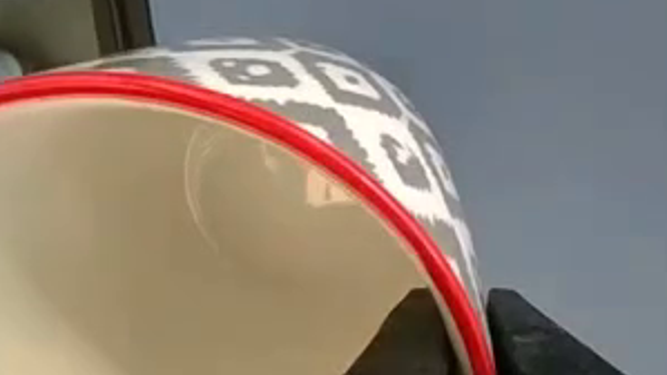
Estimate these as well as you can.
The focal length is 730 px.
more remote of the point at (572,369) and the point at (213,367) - The point at (213,367).
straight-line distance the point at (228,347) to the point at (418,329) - 6.3 centimeters.
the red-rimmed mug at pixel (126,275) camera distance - 13.7 centimeters.
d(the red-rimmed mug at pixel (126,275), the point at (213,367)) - 2.4 centimeters.
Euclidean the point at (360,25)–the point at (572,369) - 15.7 centimeters.
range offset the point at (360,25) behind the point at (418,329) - 12.8 centimeters.
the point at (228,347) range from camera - 14.2 centimeters.
